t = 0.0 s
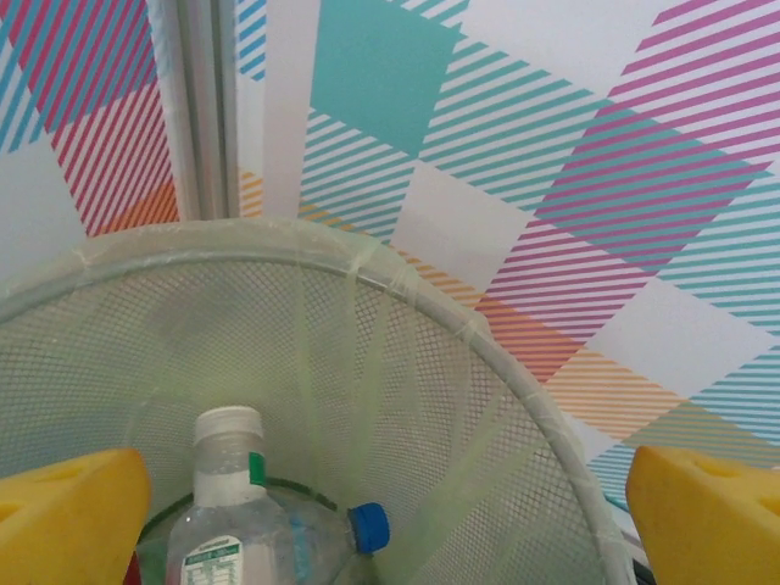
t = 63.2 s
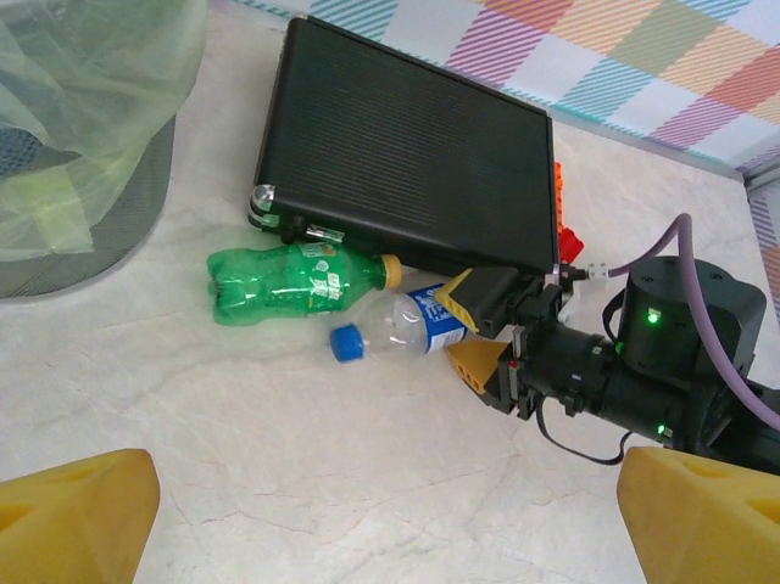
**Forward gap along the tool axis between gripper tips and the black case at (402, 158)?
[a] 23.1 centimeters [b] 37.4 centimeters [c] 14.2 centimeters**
b

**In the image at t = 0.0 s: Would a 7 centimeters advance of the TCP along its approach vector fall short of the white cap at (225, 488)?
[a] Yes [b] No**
a

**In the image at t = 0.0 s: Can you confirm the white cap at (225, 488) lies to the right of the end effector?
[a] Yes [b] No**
b

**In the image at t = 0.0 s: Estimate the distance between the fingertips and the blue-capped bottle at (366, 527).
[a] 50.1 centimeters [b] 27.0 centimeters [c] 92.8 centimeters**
b

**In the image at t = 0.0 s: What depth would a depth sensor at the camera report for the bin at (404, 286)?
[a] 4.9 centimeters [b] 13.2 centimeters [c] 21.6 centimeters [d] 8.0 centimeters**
c

